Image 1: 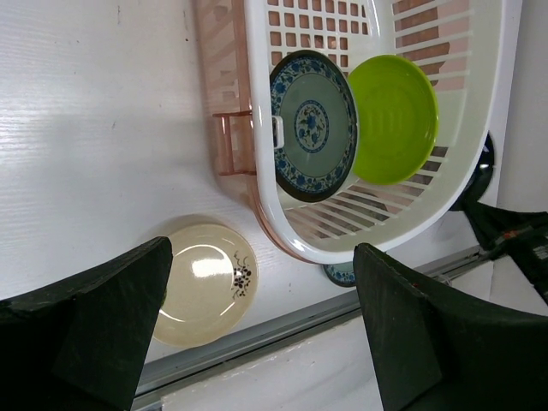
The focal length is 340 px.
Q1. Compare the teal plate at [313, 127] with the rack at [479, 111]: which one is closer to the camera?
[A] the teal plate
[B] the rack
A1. A

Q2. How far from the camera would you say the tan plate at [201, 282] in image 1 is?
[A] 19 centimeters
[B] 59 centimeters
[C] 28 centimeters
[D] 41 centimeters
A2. D

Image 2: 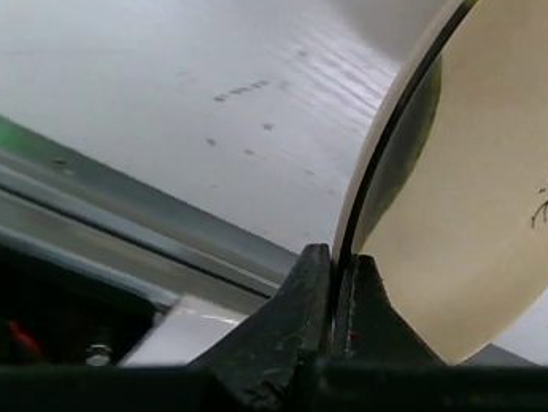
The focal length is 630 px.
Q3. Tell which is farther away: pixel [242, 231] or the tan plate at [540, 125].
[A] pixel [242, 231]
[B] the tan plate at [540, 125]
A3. A

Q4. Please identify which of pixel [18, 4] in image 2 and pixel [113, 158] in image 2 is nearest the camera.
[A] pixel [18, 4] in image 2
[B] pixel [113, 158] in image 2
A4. A

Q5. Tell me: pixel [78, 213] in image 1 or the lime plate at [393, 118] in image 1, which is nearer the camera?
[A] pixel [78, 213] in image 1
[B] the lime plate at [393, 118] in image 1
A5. A

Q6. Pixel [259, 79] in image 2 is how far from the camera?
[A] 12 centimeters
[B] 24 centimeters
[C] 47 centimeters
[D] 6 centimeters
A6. B

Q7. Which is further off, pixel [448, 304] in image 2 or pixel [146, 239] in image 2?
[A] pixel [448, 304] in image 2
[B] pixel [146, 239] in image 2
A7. B

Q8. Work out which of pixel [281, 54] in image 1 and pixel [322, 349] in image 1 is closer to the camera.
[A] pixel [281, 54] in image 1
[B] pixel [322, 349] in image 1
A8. A

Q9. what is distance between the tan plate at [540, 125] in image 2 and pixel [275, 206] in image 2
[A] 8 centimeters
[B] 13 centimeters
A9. B

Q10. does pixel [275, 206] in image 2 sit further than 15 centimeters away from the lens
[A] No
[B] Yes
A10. B

